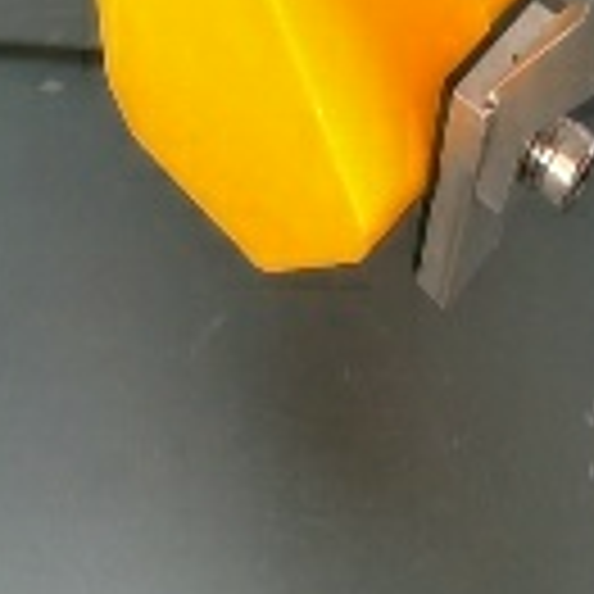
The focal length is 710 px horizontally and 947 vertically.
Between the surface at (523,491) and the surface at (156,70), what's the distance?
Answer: about 15 cm
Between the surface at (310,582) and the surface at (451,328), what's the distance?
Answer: about 8 cm
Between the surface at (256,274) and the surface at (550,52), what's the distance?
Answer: about 15 cm
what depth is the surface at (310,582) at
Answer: about 20 cm
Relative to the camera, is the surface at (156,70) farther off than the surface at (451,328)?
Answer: no
